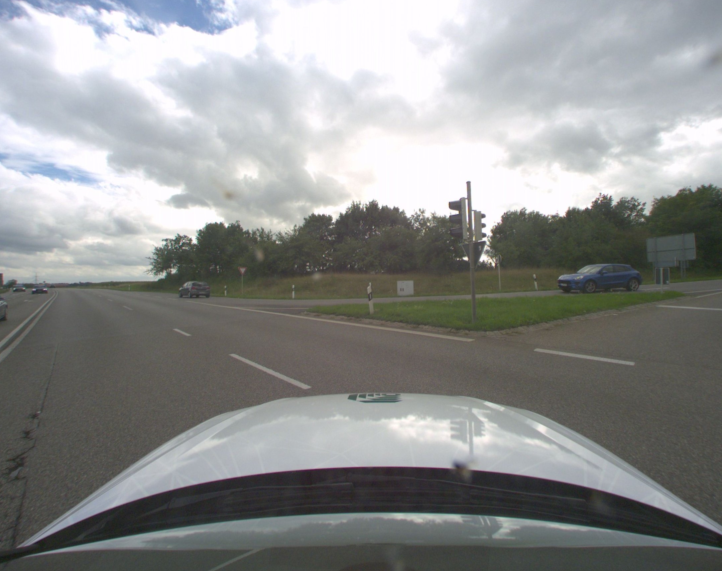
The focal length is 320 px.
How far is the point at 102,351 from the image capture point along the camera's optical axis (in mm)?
7360

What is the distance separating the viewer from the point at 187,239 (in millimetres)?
57263

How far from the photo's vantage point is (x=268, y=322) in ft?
36.9

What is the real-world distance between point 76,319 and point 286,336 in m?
11.8

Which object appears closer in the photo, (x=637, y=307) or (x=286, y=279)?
(x=637, y=307)

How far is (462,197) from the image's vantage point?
8578mm

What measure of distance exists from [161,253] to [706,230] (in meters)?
81.4

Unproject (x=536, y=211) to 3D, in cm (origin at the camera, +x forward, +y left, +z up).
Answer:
(4746, -2648, 1102)

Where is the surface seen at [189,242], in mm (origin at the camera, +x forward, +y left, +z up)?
(57770, 30333, 7547)

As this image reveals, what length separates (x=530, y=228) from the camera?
41.1m

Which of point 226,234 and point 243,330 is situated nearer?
point 243,330

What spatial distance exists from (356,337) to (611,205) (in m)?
51.7

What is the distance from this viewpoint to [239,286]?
136 feet

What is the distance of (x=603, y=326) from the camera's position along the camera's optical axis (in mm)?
8150

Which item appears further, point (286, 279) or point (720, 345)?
point (286, 279)

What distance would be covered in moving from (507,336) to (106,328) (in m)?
12.7

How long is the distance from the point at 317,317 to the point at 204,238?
151ft

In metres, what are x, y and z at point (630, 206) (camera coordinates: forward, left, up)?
(46.74, -40.34, 11.75)

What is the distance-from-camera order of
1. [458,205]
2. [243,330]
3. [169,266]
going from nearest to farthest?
[458,205] < [243,330] < [169,266]

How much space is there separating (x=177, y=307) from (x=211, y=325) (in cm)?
954

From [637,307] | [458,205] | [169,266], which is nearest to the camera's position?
[458,205]

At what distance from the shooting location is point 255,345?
7.44m

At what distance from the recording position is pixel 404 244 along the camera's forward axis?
38.3m
